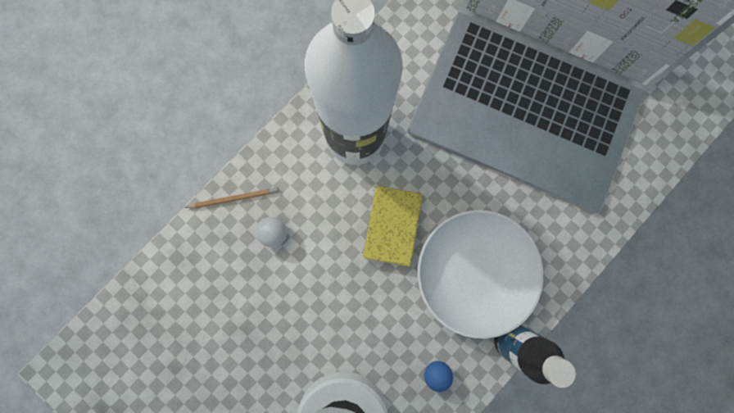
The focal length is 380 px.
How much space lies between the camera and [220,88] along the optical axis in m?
1.24

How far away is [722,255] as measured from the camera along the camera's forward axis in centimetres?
123.7

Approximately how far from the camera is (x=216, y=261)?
55.1 centimetres

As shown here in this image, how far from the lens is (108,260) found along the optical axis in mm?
1186

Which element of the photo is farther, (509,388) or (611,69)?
(509,388)

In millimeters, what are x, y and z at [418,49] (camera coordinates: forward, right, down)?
(587, 79, -242)

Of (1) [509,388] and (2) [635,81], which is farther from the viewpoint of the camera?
(1) [509,388]

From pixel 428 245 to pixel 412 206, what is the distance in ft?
0.19

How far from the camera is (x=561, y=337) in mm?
1201

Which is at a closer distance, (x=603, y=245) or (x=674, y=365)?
(x=603, y=245)

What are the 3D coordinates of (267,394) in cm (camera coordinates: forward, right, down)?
(53.6, -14.0, 26.5)

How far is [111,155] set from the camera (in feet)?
3.99

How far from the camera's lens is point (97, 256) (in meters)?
1.19

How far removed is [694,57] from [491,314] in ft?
1.69

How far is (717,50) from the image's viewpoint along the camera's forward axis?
600 mm

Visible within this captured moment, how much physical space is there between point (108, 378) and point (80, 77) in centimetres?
111.7

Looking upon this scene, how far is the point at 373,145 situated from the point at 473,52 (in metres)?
0.24

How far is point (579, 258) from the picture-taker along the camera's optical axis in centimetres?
56.5

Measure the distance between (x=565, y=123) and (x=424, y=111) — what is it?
0.695ft

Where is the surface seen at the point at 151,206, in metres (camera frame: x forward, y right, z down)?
(1.204, -0.682, -0.001)

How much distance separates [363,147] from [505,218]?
0.22 metres
